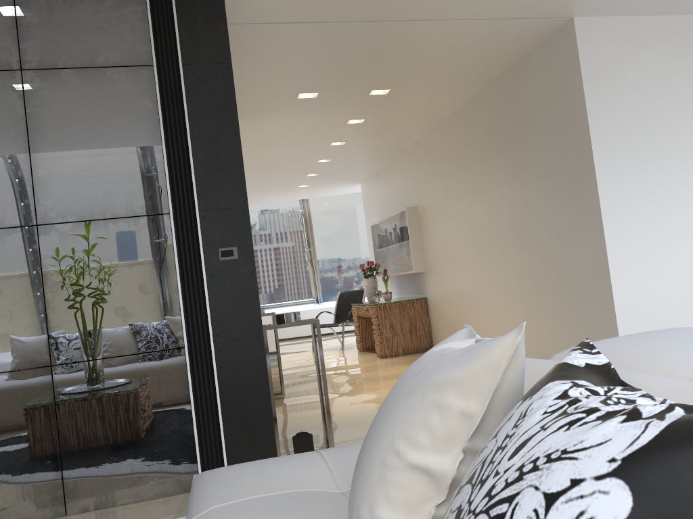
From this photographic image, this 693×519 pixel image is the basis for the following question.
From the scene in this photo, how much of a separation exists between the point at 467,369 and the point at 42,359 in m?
2.96

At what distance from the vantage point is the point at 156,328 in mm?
3408

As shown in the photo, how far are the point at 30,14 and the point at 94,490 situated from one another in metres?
2.68

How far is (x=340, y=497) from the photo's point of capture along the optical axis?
5.52ft

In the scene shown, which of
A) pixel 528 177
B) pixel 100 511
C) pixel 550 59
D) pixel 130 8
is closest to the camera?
pixel 100 511

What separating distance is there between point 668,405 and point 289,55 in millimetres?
4543

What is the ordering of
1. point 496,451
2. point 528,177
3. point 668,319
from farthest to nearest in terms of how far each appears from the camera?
point 528,177
point 668,319
point 496,451

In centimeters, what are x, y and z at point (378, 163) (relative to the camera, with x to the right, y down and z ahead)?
(50, -151, 943)

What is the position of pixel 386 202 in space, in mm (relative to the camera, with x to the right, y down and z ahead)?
(645, -932, 9779)

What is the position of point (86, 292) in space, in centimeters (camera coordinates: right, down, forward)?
(-145, 18, 334)

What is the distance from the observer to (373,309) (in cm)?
834

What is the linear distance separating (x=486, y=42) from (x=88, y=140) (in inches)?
128

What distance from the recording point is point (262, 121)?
253 inches

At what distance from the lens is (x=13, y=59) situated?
3339 millimetres

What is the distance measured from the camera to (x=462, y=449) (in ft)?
3.15

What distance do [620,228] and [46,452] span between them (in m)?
4.17

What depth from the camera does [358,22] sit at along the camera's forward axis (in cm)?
427

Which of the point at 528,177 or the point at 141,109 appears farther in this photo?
the point at 528,177

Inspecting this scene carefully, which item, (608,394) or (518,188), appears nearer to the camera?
(608,394)

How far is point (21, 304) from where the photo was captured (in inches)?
128

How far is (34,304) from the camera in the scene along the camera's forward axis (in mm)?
3276

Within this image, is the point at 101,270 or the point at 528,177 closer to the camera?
the point at 101,270

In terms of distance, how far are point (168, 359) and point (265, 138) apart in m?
4.20
